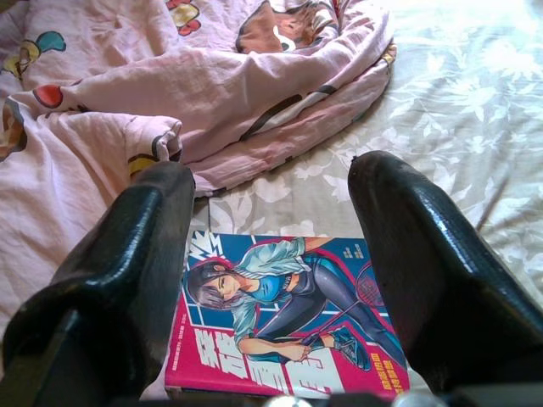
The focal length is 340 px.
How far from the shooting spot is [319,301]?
1.057 ft

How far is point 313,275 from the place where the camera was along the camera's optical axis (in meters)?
0.34

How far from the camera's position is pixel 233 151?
0.42 meters

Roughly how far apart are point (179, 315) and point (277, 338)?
9.4 cm

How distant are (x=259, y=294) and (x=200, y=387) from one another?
0.09m

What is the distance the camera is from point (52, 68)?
1.706ft

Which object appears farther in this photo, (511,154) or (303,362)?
(511,154)

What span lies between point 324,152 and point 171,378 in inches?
11.91

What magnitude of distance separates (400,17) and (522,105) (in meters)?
0.26

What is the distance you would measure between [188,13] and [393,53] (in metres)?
0.36

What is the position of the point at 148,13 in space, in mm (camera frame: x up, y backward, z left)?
(322, -590, 211)

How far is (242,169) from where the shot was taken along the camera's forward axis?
1.343 ft

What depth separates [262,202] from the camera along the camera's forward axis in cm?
40.4

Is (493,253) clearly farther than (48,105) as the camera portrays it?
No

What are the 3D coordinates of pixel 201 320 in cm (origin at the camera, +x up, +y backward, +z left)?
(-11.2, -31.6, 6.3)

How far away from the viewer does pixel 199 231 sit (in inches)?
14.23

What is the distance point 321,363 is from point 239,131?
0.870 ft

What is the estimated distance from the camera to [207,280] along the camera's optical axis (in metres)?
0.34

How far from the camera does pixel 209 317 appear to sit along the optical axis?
31.7 cm

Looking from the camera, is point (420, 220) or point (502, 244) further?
point (502, 244)

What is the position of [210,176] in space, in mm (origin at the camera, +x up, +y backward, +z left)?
(27, -401, 69)

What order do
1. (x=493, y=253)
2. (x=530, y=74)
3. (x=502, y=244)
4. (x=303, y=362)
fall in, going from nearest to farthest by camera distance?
(x=493, y=253), (x=303, y=362), (x=502, y=244), (x=530, y=74)

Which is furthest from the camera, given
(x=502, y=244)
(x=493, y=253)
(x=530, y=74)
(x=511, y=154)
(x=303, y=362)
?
(x=530, y=74)
